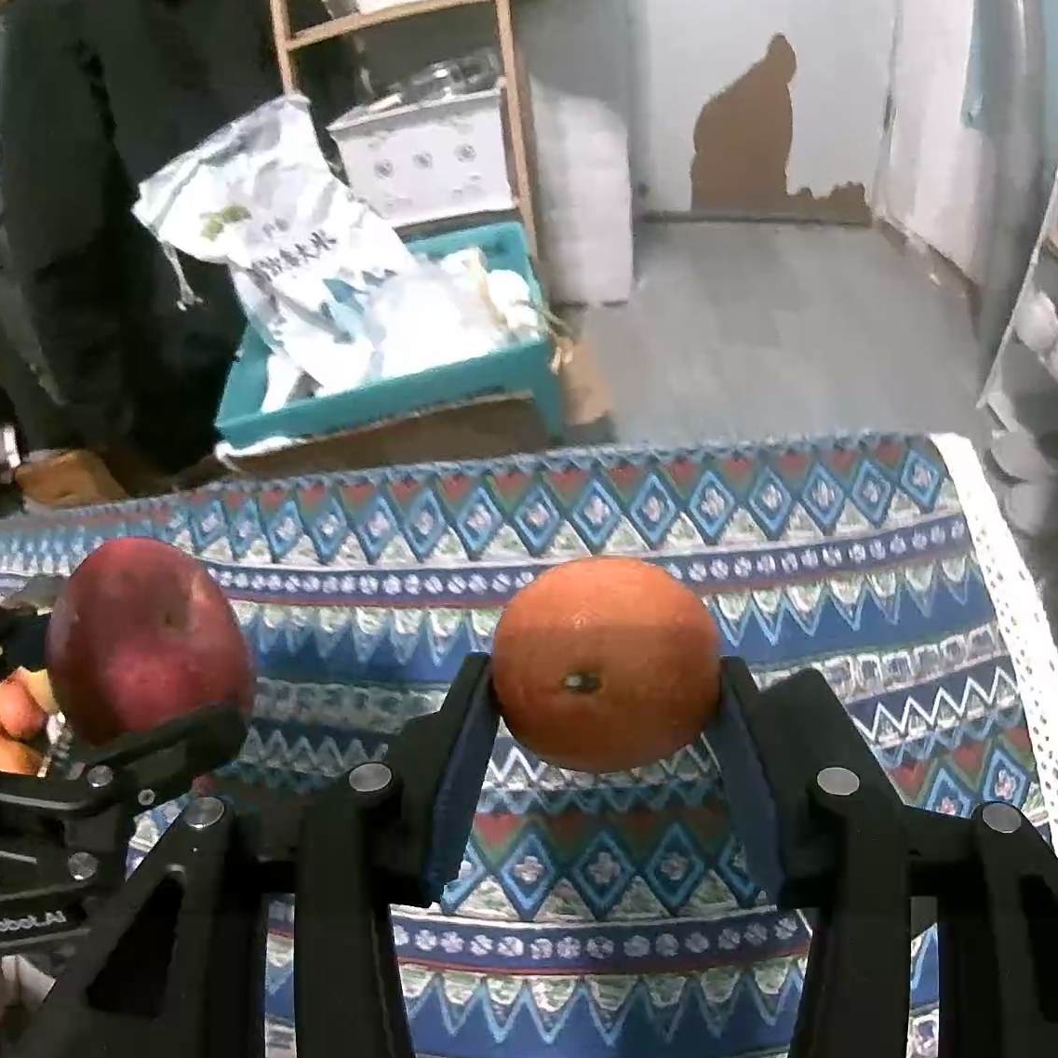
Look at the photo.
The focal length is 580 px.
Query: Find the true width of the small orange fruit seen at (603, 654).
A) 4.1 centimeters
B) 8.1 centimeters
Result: A)
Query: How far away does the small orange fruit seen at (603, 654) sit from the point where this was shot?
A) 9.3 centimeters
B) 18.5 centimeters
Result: A)
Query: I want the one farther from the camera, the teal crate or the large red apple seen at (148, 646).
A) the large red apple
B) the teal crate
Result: B)
